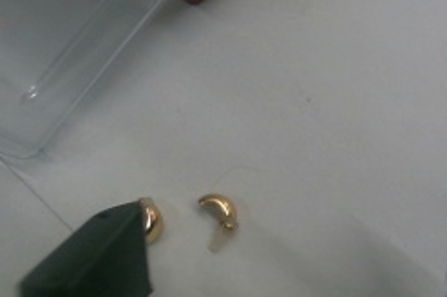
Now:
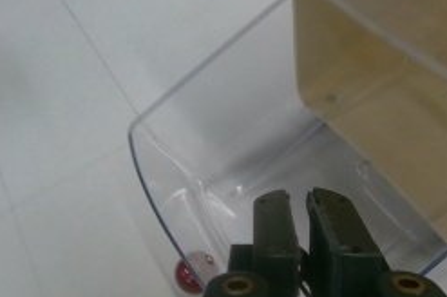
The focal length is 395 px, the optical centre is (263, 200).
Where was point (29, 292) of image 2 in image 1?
out of view
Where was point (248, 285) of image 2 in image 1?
on the gripper
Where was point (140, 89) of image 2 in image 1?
out of view
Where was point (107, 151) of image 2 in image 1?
out of view
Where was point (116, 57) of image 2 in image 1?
out of view
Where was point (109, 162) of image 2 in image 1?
out of view
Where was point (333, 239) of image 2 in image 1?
on the gripper
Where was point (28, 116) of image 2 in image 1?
out of view
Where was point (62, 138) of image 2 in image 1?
out of view
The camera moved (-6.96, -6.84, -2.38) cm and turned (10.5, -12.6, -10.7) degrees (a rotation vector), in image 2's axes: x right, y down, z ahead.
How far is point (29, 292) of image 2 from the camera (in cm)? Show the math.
In image 1: out of view, so can't triangulate
Estimated depth ~ 20.3 cm
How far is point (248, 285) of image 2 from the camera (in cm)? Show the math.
In image 1: it moves with the camera, so can't triangulate
Estimated depth ~ 7.1 cm
